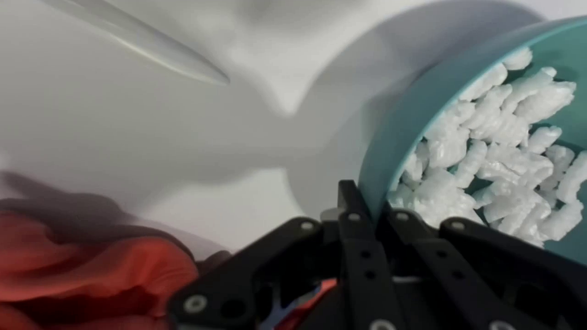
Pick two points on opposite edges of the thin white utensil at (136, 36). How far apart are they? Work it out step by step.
Actual size: about 1.5 cm
Edge pixels: (130, 48), (144, 22)
Apparent size = sqrt((144 - 130)^2 + (48 - 22)^2) = 30 px
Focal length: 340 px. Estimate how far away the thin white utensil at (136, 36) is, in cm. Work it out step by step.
Depth = focal length * actual size / apparent size = 340 * 1.5 / 30 = 17.0 cm
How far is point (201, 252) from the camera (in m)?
0.254
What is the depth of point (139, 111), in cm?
19.0
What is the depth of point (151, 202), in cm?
22.5
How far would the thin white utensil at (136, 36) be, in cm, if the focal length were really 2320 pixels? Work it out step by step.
Depth = focal length * actual size / apparent size = 2320 * 1.5 / 30 = 116.0 cm
